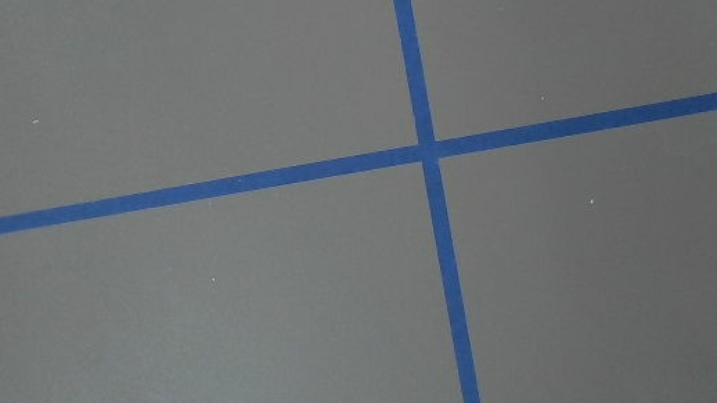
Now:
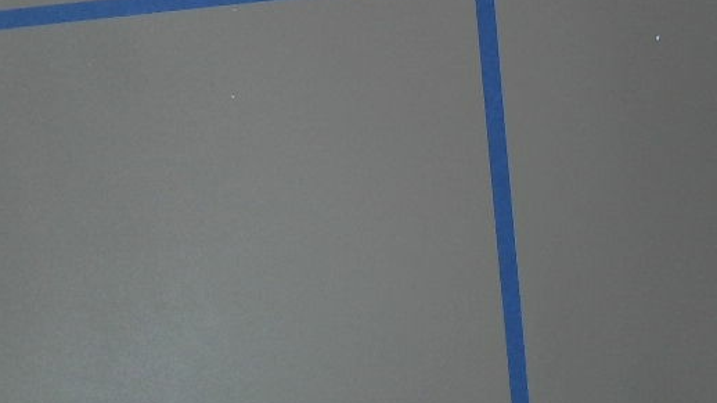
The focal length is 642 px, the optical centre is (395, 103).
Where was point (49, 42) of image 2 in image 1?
[45, 242]
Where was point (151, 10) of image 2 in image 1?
[135, 208]
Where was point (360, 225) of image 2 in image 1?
[337, 387]
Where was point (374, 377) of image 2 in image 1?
out of view
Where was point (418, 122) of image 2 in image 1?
[383, 291]
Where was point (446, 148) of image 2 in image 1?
[410, 313]
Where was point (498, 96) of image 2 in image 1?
[454, 263]
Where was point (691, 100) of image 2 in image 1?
[629, 255]
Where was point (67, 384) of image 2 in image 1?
out of view
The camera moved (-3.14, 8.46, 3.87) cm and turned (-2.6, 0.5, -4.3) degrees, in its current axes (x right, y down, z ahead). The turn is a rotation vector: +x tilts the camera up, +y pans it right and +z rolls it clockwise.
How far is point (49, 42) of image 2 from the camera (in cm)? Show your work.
In image 1: (45, 242)
Lens distortion: small
Corrected for the turn = (45, 242) rotated by (2.6, -0.5, 4.3) degrees = (32, 186)
Disparity in y = 186 - 42 = 144 px
Pixels from centre = 186 - 103 = 83 px
Depth = (focal length · move down - pixels from centre · move ahead) / disparity = (642 · 8.46 - 83 · 3.87) / 144 = (5431.32 - 321.21) / 144 = 5110.11 / 144 = 35.5 cm
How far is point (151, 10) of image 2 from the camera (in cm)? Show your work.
In image 1: (135, 208)
Lens distortion: small
Corrected for the turn = (135, 208) rotated by (2.6, -0.5, 4.3) degrees = (124, 159)
Disparity in y = 159 - 10 = 149 px
Pixels from centre = 159 - 103 = 56 px
Depth = (focal length · move down - pixels from centre · move ahead) / disparity = (642 · 8.46 - 56 · 3.87) / 149 = (5431.32 - 216.72) / 149 = 5214.6 / 149 = 35.0 cm
